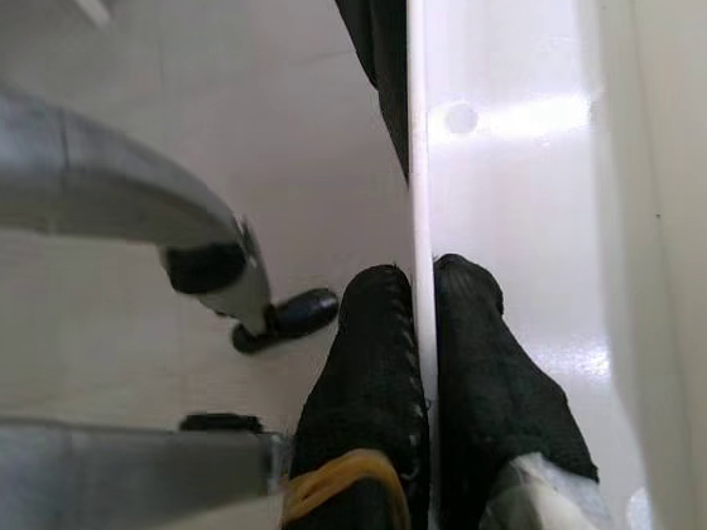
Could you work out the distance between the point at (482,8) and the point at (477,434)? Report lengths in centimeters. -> 15 centimeters
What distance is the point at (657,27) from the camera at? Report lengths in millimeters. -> 155 millimeters
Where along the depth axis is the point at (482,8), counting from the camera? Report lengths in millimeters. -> 162 millimeters
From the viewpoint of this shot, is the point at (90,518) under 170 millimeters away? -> no
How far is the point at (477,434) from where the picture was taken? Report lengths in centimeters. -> 6 centimeters
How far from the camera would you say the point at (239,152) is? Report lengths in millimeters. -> 885 millimeters
